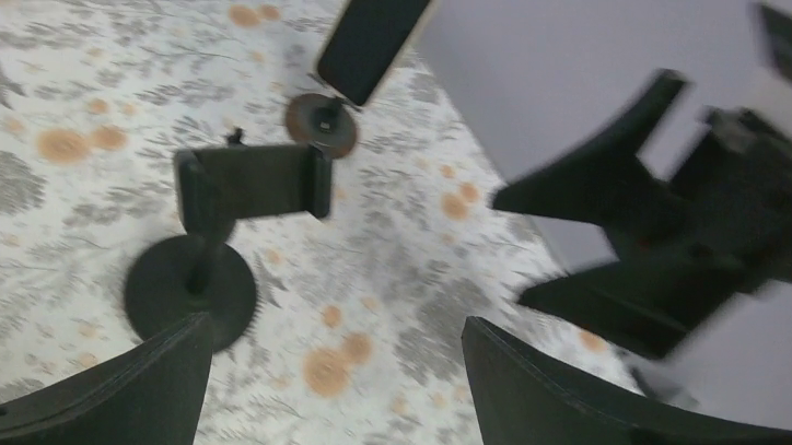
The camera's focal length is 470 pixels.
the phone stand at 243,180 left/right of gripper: left
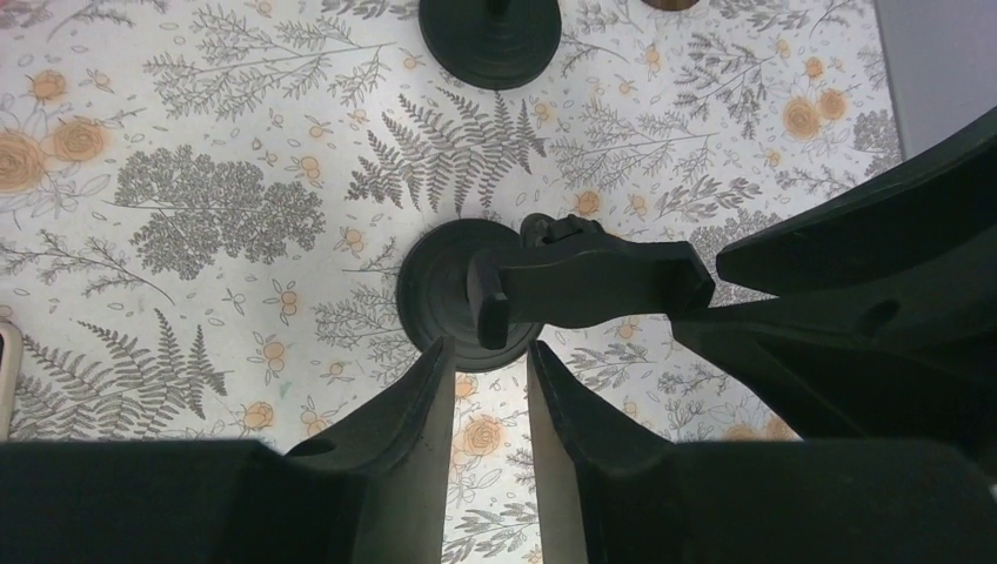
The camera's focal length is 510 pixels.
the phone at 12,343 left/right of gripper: left
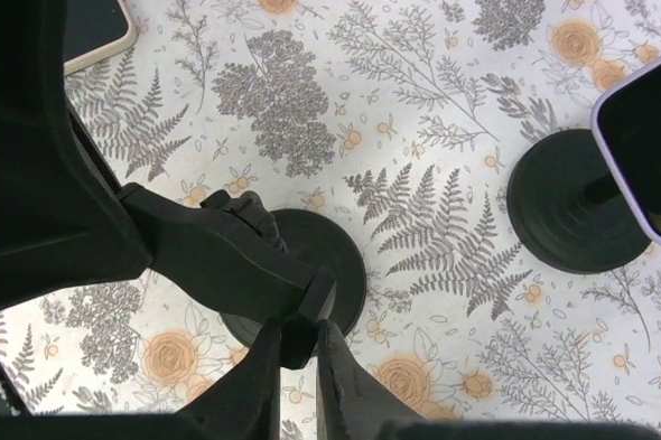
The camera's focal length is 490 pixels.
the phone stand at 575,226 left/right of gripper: right
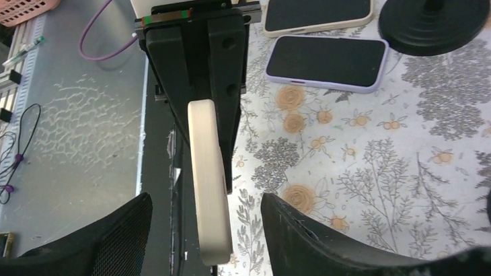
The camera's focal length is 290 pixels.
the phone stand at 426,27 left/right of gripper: right
